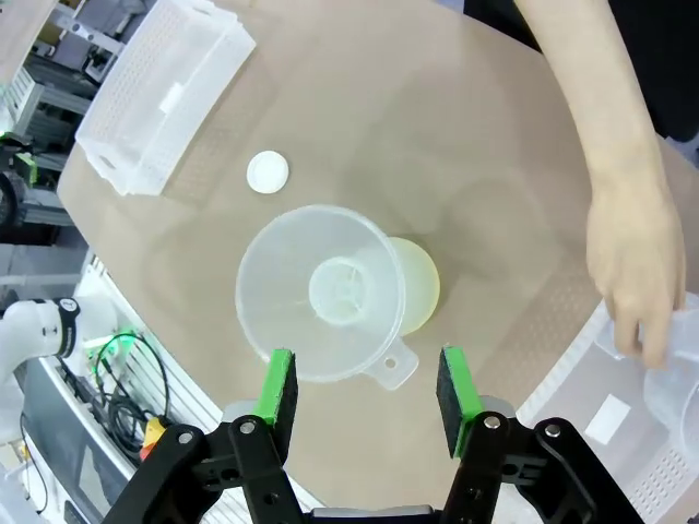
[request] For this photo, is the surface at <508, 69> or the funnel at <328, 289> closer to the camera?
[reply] The funnel at <328, 289> is closest.
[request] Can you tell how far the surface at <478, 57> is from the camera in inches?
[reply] Looks like 15.8 inches.
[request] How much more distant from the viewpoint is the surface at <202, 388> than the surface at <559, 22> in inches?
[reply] by 11.0 inches
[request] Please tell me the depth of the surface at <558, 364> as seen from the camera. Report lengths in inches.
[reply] Looks like 14.4 inches.
